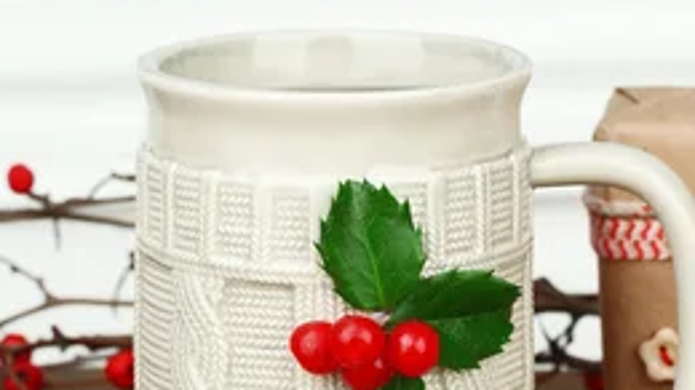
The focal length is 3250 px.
Check: the white ceramic mug nearer than 500 mm to camera? (yes/no)
Answer:
no
Distance from the green leaf @ x=463, y=313 to the white ceramic mug @ x=271, y=279? I need it in millimetres.
Answer:
Close to 42 mm.
How far apart are the spot at pixel x=637, y=340 and the mug handle @ x=690, y=332 in real space, point to point? I need it in millimetres.
Answer:
The distance is about 49 mm.
Can you measure the spot at pixel x=322, y=231 to the spot at pixel x=263, y=385? I need it in millimetres.
Answer:
37 mm
